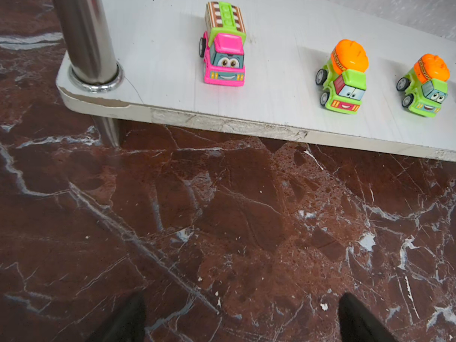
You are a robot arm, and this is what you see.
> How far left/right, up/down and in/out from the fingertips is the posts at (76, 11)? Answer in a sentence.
Head 78 millimeters to the left, 95 millimeters up and 77 millimeters forward.
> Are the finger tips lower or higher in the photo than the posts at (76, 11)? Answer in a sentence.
In the photo, the finger tips appear lower than the posts at (76, 11).
